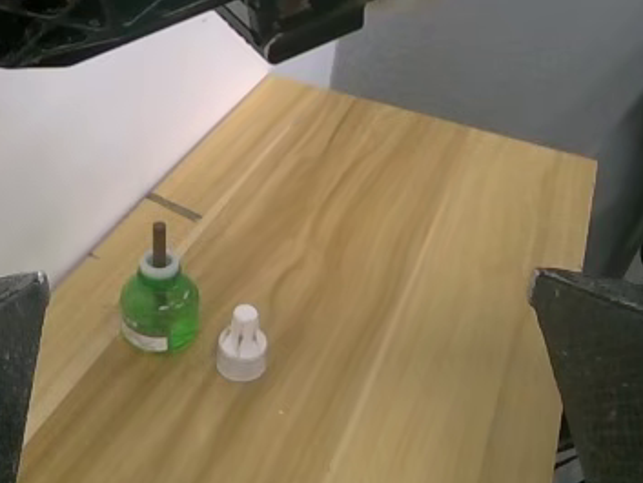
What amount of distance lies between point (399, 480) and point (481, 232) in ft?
0.735

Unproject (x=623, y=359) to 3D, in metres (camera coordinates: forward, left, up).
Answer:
(0.086, -0.034, -0.013)

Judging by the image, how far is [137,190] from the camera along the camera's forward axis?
506 millimetres

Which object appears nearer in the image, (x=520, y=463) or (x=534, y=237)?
(x=520, y=463)

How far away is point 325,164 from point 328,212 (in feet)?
0.199

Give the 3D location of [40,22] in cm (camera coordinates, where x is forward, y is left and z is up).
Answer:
(13.5, 5.5, 4.3)

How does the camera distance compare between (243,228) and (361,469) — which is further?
(243,228)

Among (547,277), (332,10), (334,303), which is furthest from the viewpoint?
(334,303)

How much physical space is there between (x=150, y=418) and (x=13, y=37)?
277 millimetres

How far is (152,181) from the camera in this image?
524 mm

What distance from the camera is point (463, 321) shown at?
461 millimetres

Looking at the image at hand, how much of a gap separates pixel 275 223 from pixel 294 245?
25 millimetres

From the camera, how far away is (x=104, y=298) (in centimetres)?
43.1

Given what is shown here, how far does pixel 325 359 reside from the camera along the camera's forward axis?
1.396ft

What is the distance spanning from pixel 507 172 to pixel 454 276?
5.82 inches

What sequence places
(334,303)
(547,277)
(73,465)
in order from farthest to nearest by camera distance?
(334,303), (73,465), (547,277)

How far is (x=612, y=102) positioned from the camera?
942 mm

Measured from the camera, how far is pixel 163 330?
39.3cm

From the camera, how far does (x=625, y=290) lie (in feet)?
0.301

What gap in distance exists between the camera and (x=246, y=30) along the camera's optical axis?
0.579 feet

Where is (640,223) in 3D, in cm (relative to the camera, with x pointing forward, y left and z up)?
(103.3, -42.4, 2.5)

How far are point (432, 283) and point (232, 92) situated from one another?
24.8 centimetres

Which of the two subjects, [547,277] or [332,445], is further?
[332,445]
